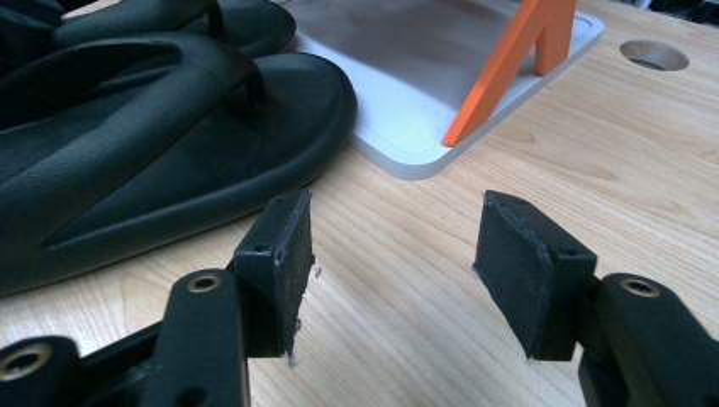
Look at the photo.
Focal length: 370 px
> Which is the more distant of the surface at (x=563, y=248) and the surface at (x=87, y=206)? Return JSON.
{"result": "surface at (x=87, y=206)"}
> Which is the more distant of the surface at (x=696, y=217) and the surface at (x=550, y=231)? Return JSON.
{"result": "surface at (x=696, y=217)"}
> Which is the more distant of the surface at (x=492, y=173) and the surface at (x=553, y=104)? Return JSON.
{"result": "surface at (x=553, y=104)"}
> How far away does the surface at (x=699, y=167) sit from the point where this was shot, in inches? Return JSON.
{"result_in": 9}
